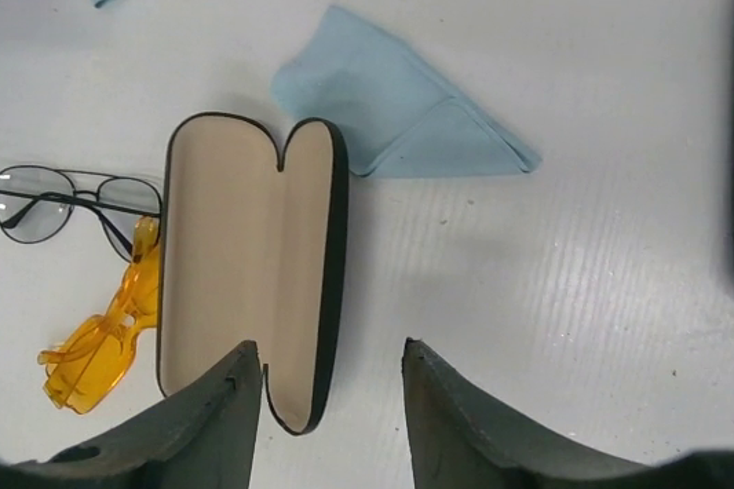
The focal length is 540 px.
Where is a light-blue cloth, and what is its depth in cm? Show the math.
Pixel: (409, 126)
Edge pixels: (358, 176), (441, 77)
Apparent span = √((441 − 358)² + (176 − 77)²) = 129 px
Physical span ≈ 6.5 cm
Depth = focal length × physical span / apparent span = 540 × 6.5 / 129 = 27.2 cm
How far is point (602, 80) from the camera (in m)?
0.251
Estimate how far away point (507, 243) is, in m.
0.271
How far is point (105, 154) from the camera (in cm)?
33.7
